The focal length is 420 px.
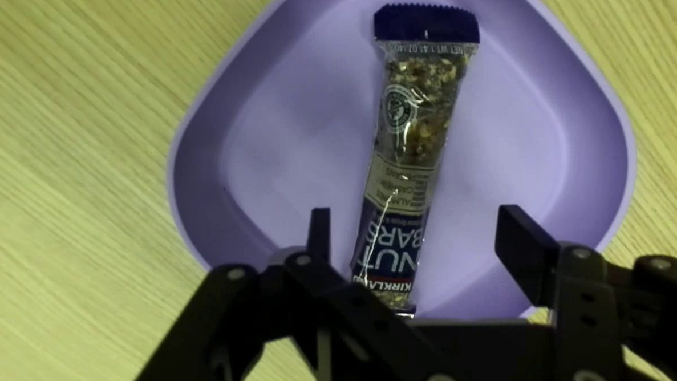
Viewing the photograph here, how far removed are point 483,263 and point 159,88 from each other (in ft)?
0.633

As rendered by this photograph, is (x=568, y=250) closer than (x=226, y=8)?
Yes

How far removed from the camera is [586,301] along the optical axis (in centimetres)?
9.1

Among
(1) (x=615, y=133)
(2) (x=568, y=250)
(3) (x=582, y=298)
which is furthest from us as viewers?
(1) (x=615, y=133)

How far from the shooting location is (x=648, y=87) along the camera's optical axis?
0.643 feet

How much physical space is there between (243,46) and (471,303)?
17.8 cm

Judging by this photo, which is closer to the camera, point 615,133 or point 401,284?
point 615,133

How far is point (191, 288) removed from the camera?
0.241 m

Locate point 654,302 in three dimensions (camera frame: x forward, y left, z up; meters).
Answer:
(0.108, -0.082, -0.029)

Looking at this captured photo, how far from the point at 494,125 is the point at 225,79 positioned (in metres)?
0.129

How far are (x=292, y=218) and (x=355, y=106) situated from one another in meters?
0.068

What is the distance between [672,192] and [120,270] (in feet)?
0.981

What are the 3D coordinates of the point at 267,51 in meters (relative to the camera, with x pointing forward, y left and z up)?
(0.188, 0.032, 0.063)

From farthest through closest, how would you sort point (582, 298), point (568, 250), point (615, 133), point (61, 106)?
point (61, 106) → point (615, 133) → point (568, 250) → point (582, 298)

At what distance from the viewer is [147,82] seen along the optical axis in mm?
201

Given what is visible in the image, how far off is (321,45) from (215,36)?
5.0cm

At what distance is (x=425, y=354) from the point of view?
76mm

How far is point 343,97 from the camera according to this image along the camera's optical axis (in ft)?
0.663

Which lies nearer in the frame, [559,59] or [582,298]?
[582,298]

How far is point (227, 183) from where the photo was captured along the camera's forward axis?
0.217 metres

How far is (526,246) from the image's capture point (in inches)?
5.49

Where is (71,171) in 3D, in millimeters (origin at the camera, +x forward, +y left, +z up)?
(217, 139, 10)

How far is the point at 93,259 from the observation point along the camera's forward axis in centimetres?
23.5
